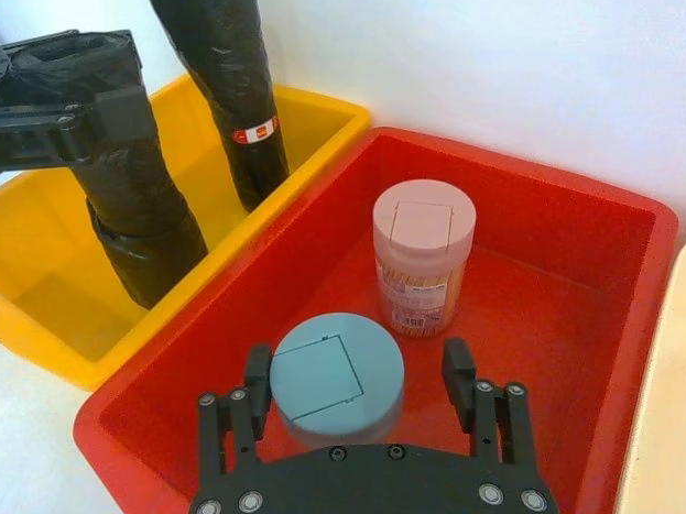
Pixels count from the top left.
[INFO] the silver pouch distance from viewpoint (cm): no silver pouch visible
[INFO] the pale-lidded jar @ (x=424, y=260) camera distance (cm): 20.1
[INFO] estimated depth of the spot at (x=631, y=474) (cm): 13.2
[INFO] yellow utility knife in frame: 0
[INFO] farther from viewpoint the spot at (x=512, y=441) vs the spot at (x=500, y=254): spot at (x=500, y=254)
